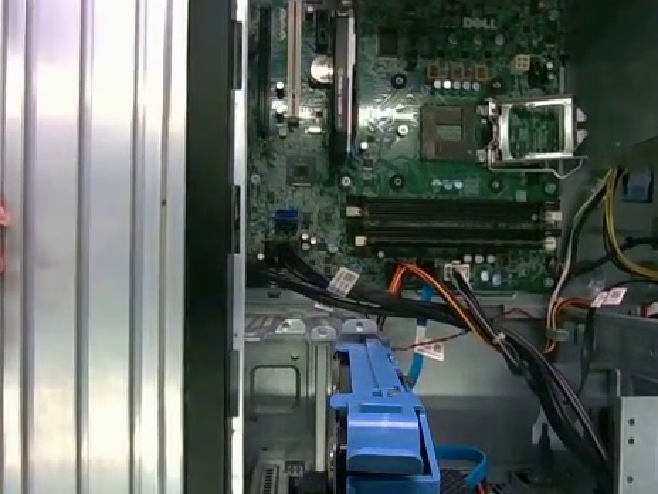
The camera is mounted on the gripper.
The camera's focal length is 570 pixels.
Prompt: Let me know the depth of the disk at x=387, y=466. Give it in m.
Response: I'd say 0.124 meters.

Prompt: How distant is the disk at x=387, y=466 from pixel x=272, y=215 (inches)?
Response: approx 12.0 inches

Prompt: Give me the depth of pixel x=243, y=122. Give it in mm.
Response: The camera is 268 millimeters from pixel x=243, y=122.

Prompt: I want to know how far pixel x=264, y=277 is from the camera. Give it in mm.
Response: It's roughly 374 millimeters from the lens.

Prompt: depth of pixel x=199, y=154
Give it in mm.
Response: That's 258 millimeters.

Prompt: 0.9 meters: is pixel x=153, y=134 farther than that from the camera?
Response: no

